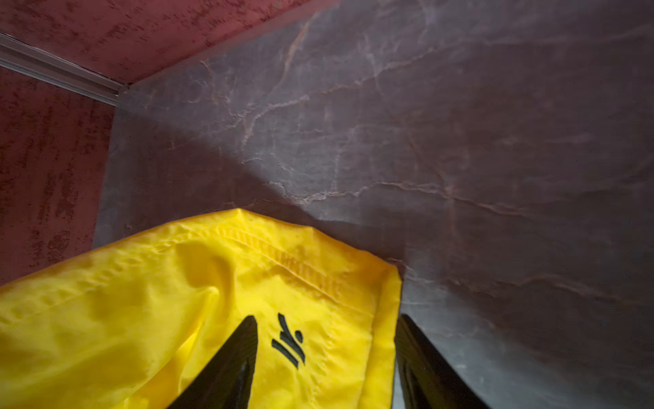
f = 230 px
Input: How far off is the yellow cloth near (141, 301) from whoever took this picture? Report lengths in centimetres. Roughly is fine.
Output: Seen from the camera, the yellow cloth near (141, 301) lies at a depth of 15 centimetres.
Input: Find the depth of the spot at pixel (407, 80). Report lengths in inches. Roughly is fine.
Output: The estimated depth of the spot at pixel (407, 80) from the camera is 5 inches.
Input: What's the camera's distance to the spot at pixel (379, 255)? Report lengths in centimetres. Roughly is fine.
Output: Along the camera's viewing axis, the spot at pixel (379, 255) is 13 centimetres out.
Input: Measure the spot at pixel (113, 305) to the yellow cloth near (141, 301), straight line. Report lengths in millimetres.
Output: The distance from the spot at pixel (113, 305) to the yellow cloth near (141, 301) is 14 millimetres.
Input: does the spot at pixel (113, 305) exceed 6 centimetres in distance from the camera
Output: yes
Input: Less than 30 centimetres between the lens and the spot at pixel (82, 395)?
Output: yes
